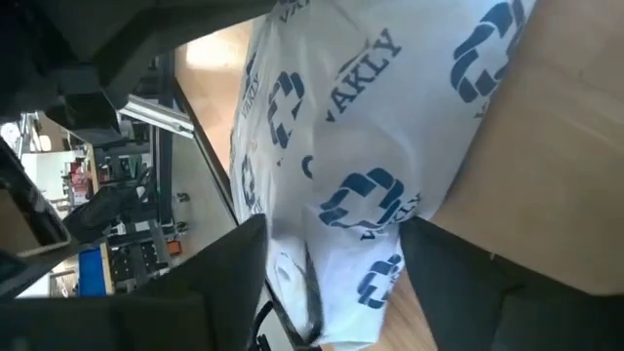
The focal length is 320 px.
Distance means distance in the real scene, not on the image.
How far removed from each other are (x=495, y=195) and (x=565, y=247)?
1.7cm

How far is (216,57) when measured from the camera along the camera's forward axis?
0.182 m

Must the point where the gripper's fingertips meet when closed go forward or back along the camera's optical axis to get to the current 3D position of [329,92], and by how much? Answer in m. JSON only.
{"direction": "back", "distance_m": 0.026}

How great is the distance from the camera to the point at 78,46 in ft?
0.260

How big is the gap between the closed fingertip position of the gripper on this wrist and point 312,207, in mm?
21

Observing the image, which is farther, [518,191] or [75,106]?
[75,106]

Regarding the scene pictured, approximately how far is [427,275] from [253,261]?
49 mm

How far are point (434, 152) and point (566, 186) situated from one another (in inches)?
1.15

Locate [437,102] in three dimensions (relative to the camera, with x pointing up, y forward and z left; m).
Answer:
(0.017, 0.079, -0.032)

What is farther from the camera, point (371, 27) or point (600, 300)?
point (371, 27)

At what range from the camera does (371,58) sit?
77 millimetres

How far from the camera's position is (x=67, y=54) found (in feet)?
0.254

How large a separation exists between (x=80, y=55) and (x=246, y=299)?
0.075 meters

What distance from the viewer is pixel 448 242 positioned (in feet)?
0.263

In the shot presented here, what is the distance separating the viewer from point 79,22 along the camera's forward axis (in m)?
0.082

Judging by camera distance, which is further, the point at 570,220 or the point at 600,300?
the point at 570,220

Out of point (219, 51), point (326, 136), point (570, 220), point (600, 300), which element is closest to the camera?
point (600, 300)

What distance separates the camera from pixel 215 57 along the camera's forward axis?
0.600ft

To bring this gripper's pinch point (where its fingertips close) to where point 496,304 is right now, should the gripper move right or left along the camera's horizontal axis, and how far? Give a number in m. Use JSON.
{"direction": "right", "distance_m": 0.027}

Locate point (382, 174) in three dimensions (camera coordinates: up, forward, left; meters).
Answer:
(-0.001, 0.086, -0.019)

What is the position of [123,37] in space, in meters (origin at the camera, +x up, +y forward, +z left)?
(0.038, 0.088, 0.053)

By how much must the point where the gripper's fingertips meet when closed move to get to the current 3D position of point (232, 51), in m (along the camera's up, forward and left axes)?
(0.084, 0.060, 0.053)

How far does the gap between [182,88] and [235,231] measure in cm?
16.2

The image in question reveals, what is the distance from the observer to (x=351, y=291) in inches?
4.11

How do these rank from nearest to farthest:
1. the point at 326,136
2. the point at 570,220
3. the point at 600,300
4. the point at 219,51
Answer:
the point at 600,300 < the point at 570,220 < the point at 326,136 < the point at 219,51

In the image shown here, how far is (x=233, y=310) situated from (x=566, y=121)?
78mm

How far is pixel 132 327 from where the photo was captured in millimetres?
34
